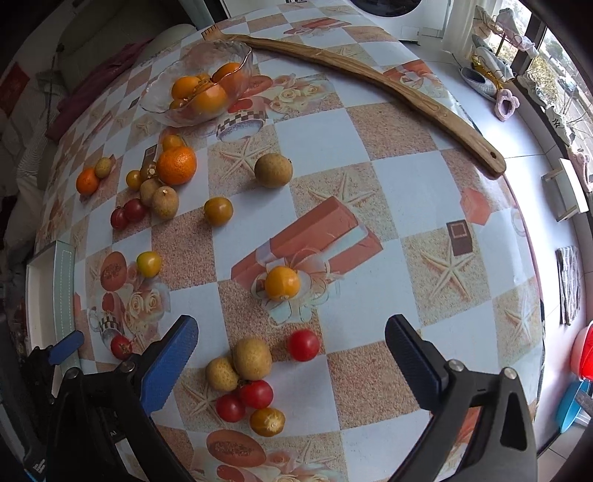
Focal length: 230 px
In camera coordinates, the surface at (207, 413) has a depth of one hundred forty-two millimetres.
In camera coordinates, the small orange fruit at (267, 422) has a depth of one hundred eighteen millimetres.
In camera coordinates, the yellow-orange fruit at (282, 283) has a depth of one hundred thirty-six millimetres.
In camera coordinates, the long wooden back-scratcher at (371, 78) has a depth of one hundred sixty-three millimetres.
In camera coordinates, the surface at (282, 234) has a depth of one hundred fifty-nine millimetres.
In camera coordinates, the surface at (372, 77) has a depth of one hundred sixty-three millimetres.
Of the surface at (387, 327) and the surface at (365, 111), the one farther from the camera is the surface at (365, 111).
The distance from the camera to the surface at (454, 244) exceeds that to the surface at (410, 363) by fifty-seven millimetres.
